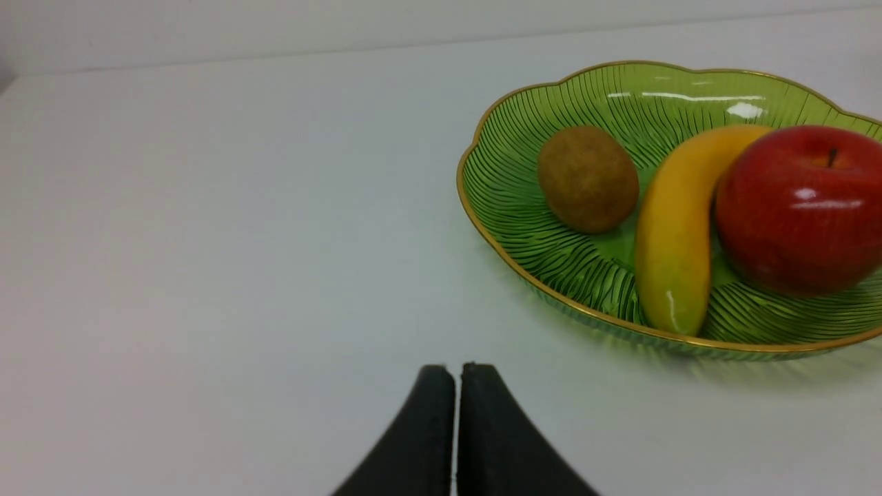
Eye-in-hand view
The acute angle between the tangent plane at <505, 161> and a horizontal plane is 51°.
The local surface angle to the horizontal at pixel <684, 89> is 53°.
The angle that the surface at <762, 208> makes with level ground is 61°.
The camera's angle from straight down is 49°.
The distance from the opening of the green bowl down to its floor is 4 cm.
